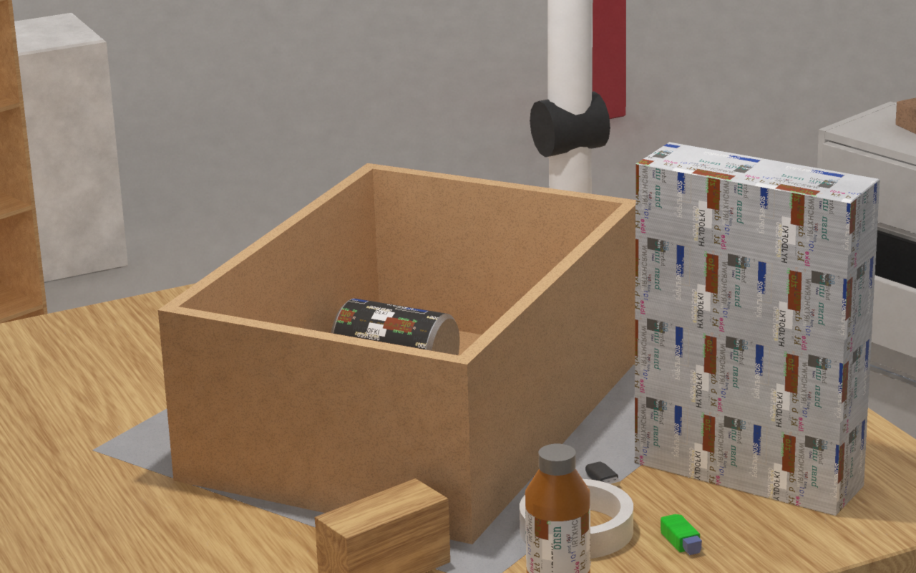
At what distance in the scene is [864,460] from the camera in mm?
1900

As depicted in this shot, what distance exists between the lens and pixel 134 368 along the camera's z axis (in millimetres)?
2182

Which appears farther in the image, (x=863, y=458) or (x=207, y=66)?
(x=207, y=66)

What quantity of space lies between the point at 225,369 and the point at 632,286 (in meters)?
0.448

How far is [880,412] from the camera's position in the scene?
3.086 m

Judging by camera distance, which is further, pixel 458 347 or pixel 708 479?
pixel 458 347

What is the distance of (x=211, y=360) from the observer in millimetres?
1887

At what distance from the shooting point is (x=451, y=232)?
219.4cm

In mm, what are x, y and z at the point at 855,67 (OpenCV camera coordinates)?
(932, -513, 5047)

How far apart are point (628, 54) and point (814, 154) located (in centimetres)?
80.5

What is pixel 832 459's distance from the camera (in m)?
1.846

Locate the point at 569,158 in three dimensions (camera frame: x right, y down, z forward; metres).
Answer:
(0.118, -0.135, 2.274)

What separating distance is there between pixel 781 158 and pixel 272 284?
8.548 ft

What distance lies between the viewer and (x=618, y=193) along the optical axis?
4340mm

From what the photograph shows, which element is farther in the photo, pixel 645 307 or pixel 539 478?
pixel 645 307

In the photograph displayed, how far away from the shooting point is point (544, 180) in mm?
4416

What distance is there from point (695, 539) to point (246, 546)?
0.383 meters
